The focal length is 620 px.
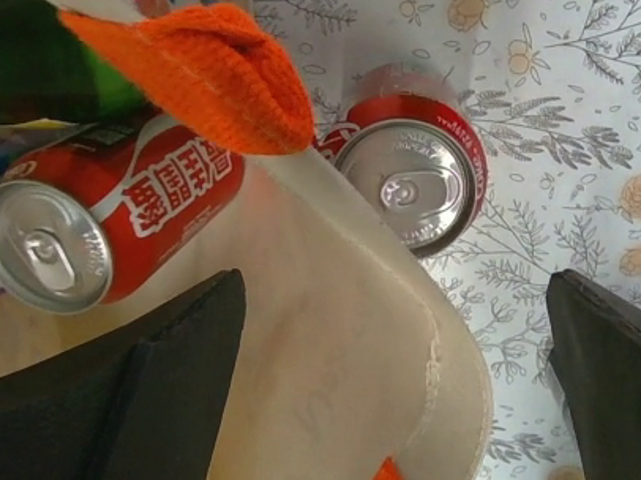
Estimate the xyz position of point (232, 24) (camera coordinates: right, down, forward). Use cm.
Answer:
(-1.5, -3.7, 10.6)

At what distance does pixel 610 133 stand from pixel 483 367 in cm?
20.5

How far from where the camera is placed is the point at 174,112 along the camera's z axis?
0.395 ft

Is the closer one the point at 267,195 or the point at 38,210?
the point at 38,210

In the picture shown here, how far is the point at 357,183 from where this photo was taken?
221 millimetres

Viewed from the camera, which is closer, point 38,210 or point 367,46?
point 38,210

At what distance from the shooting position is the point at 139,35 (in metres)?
0.102

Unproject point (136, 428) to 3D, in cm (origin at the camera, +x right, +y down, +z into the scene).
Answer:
(-2.6, 2.7, 9.5)

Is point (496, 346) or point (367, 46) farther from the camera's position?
point (496, 346)

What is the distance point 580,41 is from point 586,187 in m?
0.080

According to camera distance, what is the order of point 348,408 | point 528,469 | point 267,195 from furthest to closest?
point 528,469, point 267,195, point 348,408

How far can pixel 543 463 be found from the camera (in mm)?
402

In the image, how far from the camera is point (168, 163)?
260 mm

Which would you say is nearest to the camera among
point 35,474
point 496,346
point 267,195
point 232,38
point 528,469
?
point 35,474

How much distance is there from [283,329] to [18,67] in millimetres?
150

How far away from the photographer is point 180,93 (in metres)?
0.113

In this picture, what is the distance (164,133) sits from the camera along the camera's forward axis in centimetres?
27.0

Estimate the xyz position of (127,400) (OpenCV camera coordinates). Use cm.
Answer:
(-2.7, 2.2, 9.2)

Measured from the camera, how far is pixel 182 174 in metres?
0.265

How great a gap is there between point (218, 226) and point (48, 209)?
11.9 cm

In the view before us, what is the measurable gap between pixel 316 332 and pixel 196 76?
172mm

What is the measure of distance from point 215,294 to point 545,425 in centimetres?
32.6

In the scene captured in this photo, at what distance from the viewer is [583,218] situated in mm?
334
